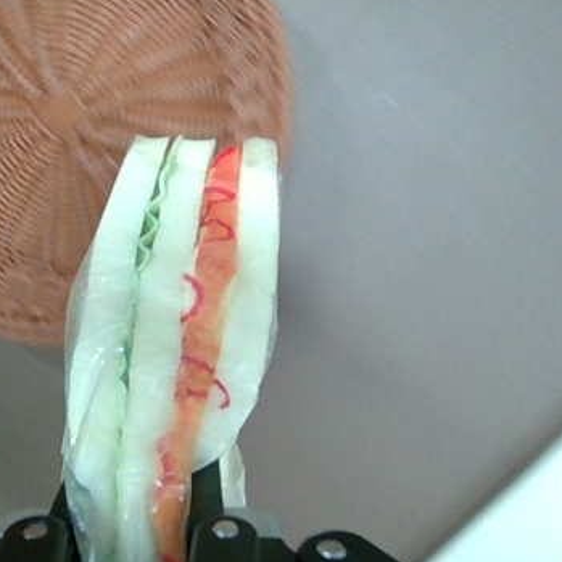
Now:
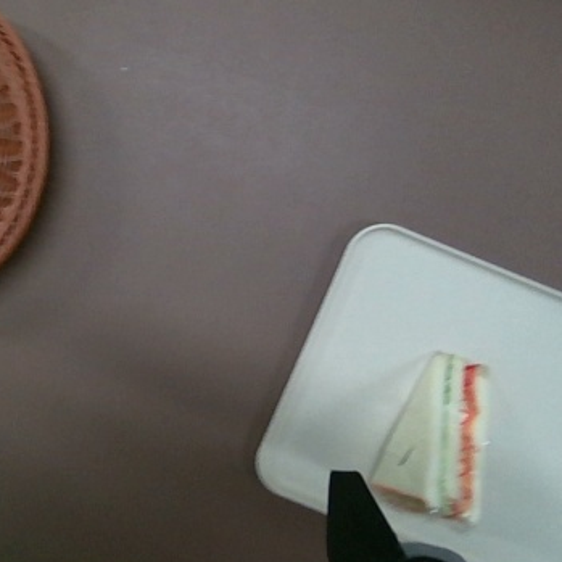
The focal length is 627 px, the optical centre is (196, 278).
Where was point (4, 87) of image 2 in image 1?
[224, 79]
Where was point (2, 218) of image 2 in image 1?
hidden
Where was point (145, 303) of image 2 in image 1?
[312, 398]
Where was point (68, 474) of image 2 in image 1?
hidden
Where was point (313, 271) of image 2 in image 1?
[532, 425]
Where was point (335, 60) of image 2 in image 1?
out of view
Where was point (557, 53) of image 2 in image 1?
out of view
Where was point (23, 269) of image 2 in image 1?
hidden
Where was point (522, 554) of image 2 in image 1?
out of view
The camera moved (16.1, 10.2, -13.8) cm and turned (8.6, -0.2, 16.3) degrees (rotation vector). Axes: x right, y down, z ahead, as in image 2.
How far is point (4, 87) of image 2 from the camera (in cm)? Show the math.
Same point in image 1: (224, 79)
Lens distortion: small
Corrected for the turn = (224, 79) rotated by (-8.6, 0.2, -16.3) degrees = (183, 177)
Disparity in x = 183 - 4 = 179 px
Pixels from centre = 183 - 196 = -13 px
Depth = (focal length * move right - pixels from centre * move ahead) / disparity = (627 * 16.1 - (-13) * (-13.8)) / 179 = (10094.7 - 179.4) / 179 = 9915.3 / 179 = 55.4 cm
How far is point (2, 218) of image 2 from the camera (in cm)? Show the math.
Same point in image 1: hidden, so can't triangulate
Depth: about 54.2 cm
